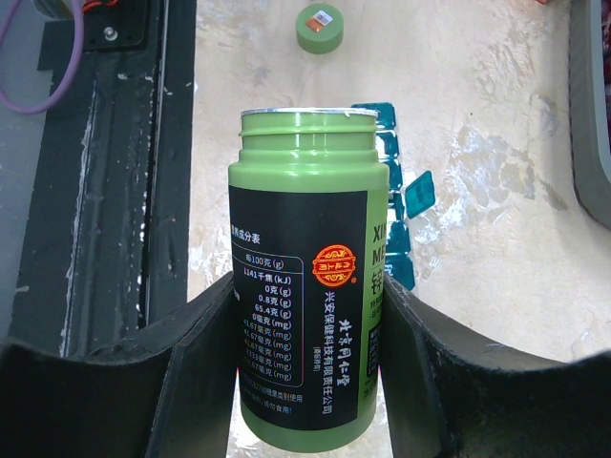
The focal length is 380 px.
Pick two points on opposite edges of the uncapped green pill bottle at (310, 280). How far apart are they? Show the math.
Physical size: about 4.5 cm
Edge pixels: (234, 280), (382, 280)
Size in the image = 382 - 234 = 148 px
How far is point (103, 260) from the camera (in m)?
0.333
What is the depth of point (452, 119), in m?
0.358
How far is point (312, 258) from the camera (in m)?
0.099
